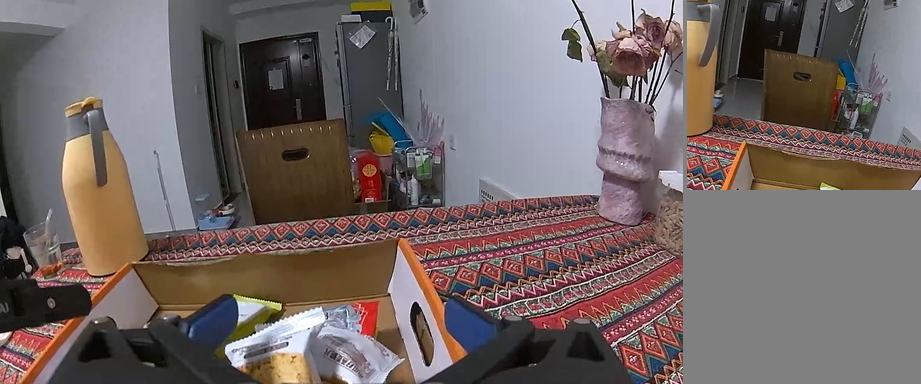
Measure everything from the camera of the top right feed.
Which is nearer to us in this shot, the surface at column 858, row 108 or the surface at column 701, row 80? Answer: surface at column 701, row 80
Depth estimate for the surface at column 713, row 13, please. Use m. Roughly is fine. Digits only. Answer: 0.4
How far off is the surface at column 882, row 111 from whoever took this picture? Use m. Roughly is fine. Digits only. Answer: 2.0
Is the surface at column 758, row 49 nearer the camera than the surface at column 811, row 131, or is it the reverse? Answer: surface at column 811, row 131
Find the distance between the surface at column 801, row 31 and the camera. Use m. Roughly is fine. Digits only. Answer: 4.6
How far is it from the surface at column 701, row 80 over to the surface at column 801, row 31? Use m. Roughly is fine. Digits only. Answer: 4.4
